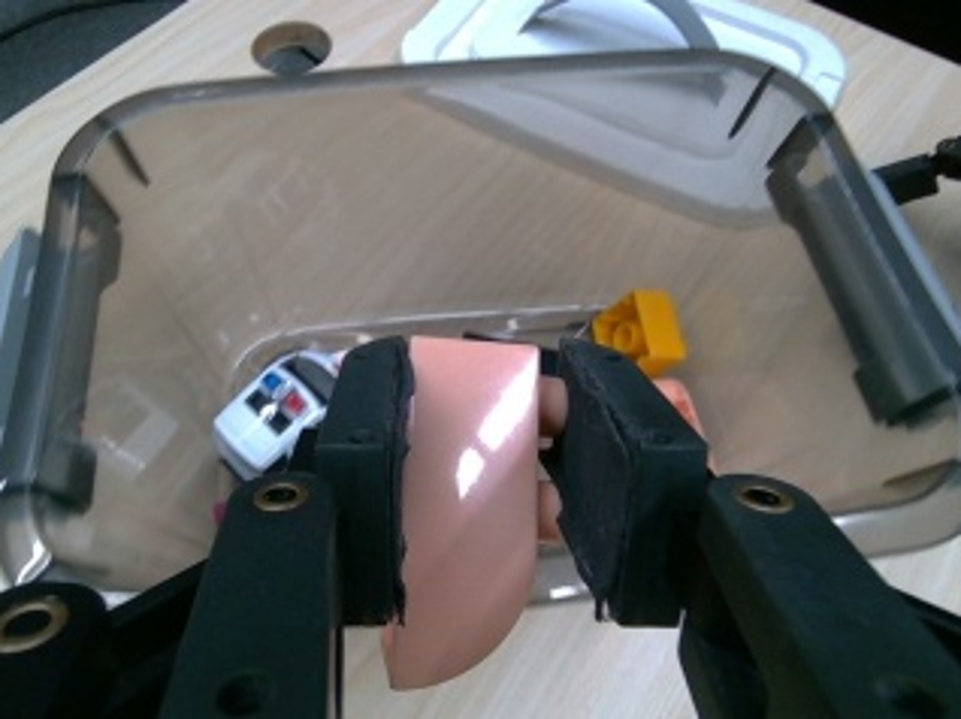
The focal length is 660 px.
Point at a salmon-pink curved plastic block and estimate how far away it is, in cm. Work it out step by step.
Location: (472, 424)
Opposite edges: (451, 674), (484, 344)
Span in the image = √((484 - 451)² + (674 - 344)²) = 332 px
True span ≈ 5.1 cm
Depth = focal length · true span / span in the image = 660 · 5.1 / 332 = 10.1 cm
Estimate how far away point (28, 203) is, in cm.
34.9
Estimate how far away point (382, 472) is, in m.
0.077
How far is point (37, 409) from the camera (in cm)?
15.9
